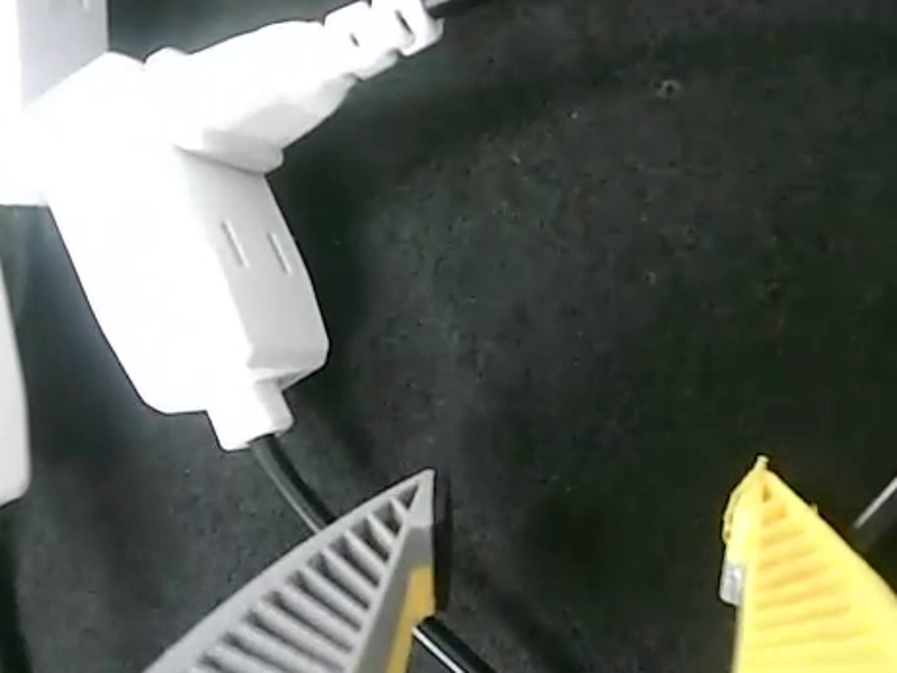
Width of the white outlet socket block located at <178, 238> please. 1.2 in
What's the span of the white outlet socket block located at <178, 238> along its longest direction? 2.3 in
